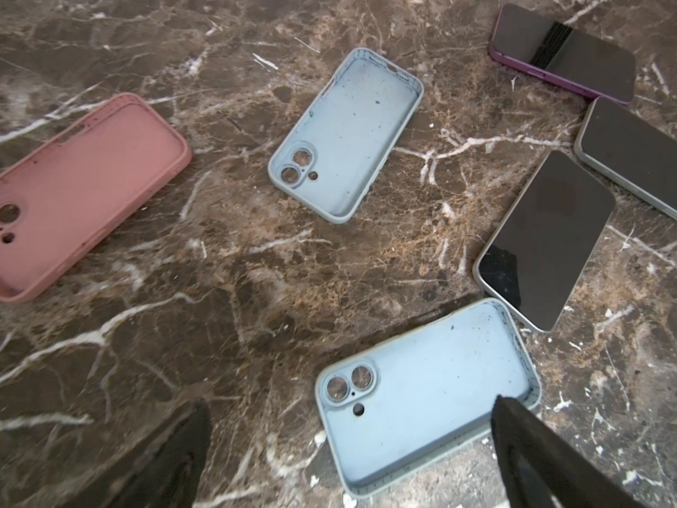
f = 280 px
**The purple phone at (562, 53) or the pink case at (64, 197): which one is farther away from the camera?**
the purple phone

**How far from the camera would you say the point at (324, 292) is? In millimetres, please.**
The depth is 209 mm.

**how much deeper in the frame is the point at (637, 56) than the silver-edged phone at (653, 164)
In millimetres, please.**
About 44 mm further away.

**i need the depth for the point at (470, 220)
In millimetres, please.**
231 mm from the camera.

